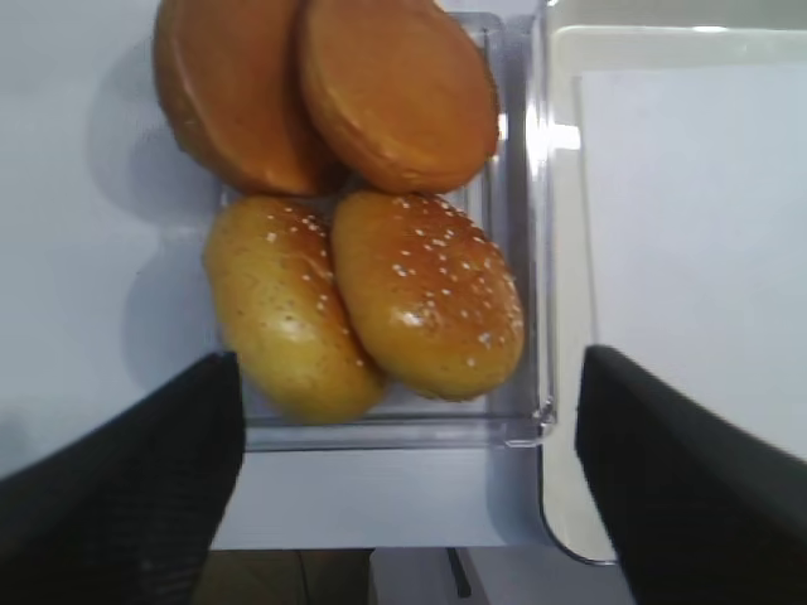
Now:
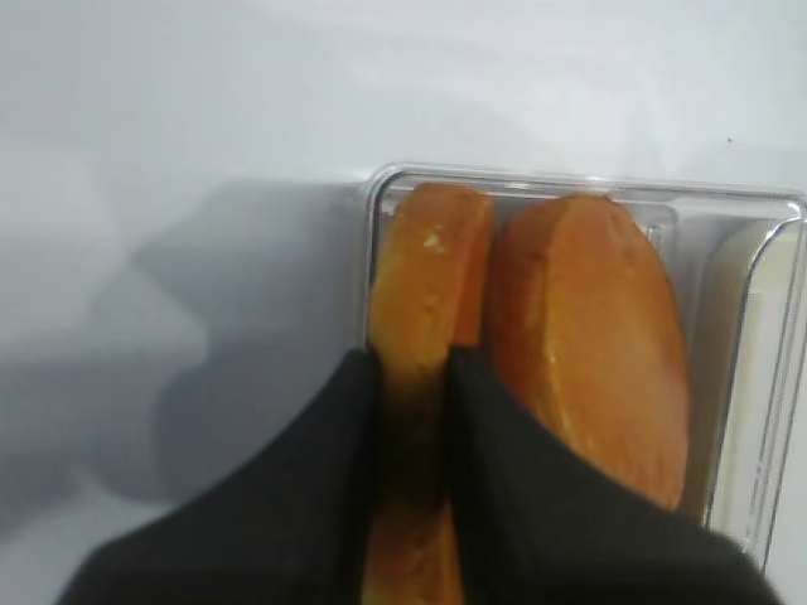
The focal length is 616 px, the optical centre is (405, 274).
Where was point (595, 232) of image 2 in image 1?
out of view
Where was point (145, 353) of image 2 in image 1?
[129, 118]
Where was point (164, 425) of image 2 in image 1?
[142, 167]
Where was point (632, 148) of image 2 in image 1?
out of view
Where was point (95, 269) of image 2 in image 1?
[100, 64]
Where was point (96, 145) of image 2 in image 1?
out of view
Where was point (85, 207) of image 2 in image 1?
[94, 26]
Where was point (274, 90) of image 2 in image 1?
out of view
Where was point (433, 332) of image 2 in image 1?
out of view
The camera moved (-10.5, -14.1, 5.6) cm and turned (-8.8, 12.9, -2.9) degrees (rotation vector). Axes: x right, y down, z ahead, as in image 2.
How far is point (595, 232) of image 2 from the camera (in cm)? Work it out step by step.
Match in image 1: out of view, so can't triangulate
Depth by eye ≈ 16.7 cm
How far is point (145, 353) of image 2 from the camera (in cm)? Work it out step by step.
Match in image 1: (129, 118)
Lens distortion: small
Corrected for the turn = (129, 118) rotated by (8.8, -12.9, 2.9) degrees = (-71, -41)
Disparity in y = -41 - 353 = -394 px
Pixels from centre = -41 - 274 = -315 px
Depth = (focal length · move down - pixels from centre · move ahead) / disparity = (616 · (-14.1) - (-315) · 5.6) / (-394) = (-8685.6 - (-1764)) / (-394) = -6921.6 / (-394) = 17.6 cm
